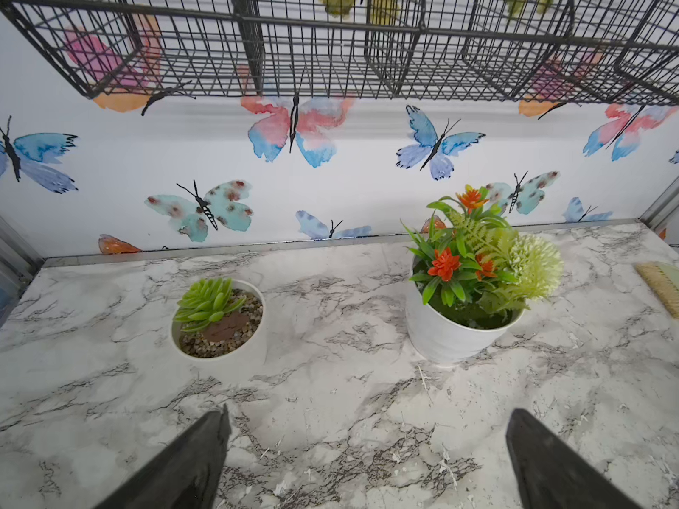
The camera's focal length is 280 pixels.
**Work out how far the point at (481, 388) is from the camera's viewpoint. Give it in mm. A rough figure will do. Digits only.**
348

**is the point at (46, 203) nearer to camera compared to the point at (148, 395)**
No

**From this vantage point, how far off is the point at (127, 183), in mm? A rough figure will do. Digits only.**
424

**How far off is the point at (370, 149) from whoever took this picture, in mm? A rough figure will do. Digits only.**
424

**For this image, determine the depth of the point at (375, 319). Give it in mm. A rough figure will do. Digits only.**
408

